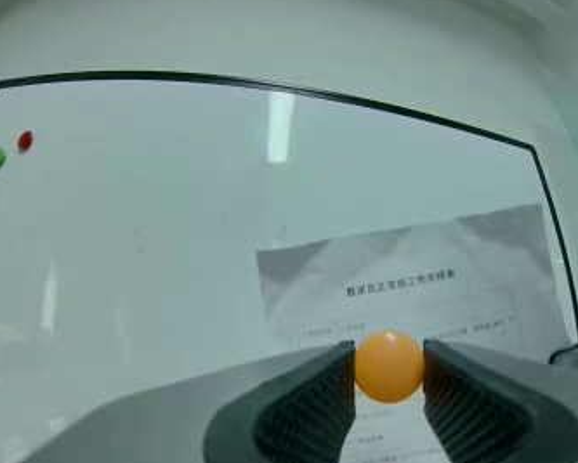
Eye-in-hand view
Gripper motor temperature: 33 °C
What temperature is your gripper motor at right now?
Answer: 33 °C
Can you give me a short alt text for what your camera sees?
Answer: A robot gripper holds an orange ball in front of a whiteboard with a printed sheet of paper on it.
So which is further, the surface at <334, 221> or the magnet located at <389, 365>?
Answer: the surface at <334, 221>
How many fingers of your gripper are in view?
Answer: Two
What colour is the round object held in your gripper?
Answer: Orange
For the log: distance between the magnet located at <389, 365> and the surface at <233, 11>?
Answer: approx. 125.6 centimetres
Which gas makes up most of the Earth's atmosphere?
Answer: Nitrogen
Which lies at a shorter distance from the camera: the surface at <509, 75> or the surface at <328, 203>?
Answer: the surface at <328, 203>
